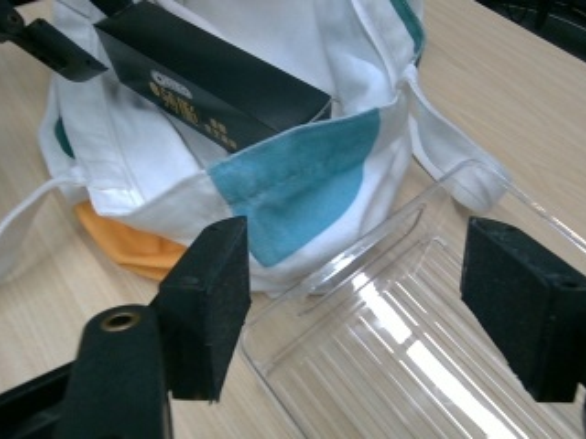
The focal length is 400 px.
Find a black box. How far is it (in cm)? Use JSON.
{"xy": [215, 86], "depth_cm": 26.1}
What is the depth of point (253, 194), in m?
0.195
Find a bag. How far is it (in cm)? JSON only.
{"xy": [151, 182], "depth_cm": 26.7}
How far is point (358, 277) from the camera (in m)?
0.256
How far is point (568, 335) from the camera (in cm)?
7.1
